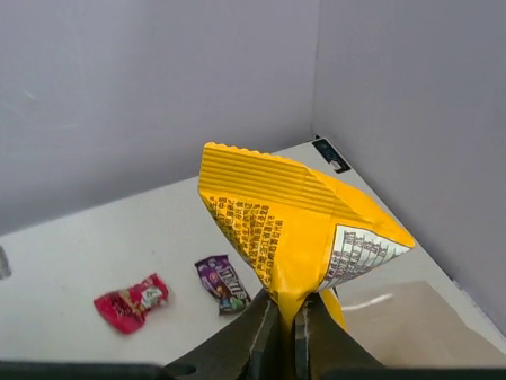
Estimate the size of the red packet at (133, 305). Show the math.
Actual size: about 9.8 cm
Opposite edges: (105, 319), (167, 289)
Size in pixels = sqrt((167 - 105)^2 + (319 - 289)^2) = 69 px
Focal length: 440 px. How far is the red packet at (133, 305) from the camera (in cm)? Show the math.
Distance = focal length * actual size / size in pixels = 440 * 9.8 / 69 = 62.5 cm
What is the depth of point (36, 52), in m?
0.620
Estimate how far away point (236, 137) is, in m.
0.901
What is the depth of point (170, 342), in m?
0.638
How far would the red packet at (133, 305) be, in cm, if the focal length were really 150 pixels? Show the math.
Distance = focal length * actual size / size in pixels = 150 * 9.8 / 69 = 21.3 cm
